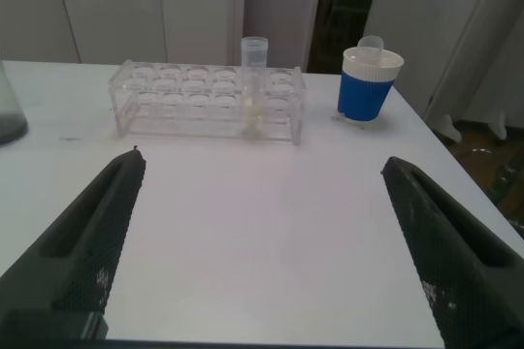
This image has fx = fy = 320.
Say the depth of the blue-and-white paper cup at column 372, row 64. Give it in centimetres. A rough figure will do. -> roughly 41 centimetres
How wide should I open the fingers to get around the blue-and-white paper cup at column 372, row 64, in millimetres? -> roughly 69 millimetres
